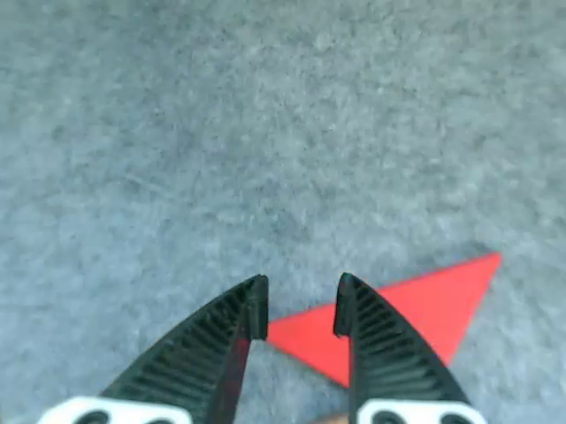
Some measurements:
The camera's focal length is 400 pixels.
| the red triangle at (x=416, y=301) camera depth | 14.6 cm. |
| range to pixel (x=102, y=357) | 16.9 cm. |
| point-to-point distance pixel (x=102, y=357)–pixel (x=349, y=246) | 11.4 cm. |
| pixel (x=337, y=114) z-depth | 16.1 cm. |
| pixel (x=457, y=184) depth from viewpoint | 15.0 cm. |
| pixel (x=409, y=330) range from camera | 9.9 cm. |
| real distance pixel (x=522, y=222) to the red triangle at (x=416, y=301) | 4.8 cm. |
